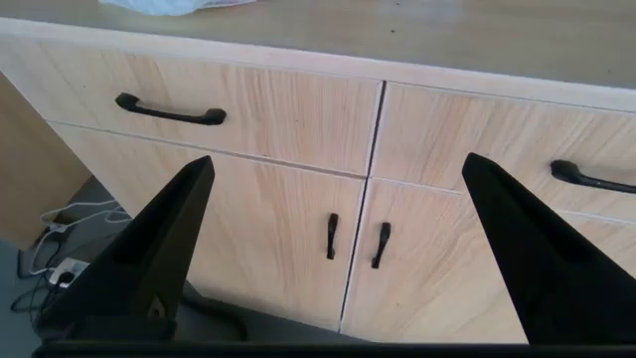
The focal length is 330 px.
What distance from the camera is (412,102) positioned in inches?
11.79

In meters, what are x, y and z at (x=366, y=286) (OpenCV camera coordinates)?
(0.103, 0.237, 0.711)

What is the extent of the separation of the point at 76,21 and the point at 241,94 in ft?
0.556

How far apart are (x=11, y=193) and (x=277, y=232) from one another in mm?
1160

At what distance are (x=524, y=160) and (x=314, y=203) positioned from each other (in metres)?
0.260

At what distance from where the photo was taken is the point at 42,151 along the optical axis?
3.938 ft

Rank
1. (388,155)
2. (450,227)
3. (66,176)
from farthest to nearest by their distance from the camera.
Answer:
(66,176)
(450,227)
(388,155)

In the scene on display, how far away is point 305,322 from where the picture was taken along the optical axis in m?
1.062

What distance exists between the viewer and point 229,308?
3.501 ft

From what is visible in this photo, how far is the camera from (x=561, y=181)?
35.2 centimetres

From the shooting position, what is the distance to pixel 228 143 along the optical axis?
395mm

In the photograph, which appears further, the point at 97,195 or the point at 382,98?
the point at 97,195

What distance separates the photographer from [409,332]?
95.7 cm

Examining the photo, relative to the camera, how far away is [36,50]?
0.335 meters

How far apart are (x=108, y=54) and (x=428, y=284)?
633mm

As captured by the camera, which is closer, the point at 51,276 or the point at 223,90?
the point at 223,90

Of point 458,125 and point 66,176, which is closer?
point 458,125

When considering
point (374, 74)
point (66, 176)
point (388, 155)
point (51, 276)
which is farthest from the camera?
point (66, 176)

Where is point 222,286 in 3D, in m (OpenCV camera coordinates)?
(-0.276, 0.310, 0.924)

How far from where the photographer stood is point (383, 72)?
0.933ft

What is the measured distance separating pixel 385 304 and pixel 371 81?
650 millimetres

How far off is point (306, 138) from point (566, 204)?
0.316m

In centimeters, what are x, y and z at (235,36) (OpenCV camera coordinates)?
(-7.8, -13.2, 30.1)
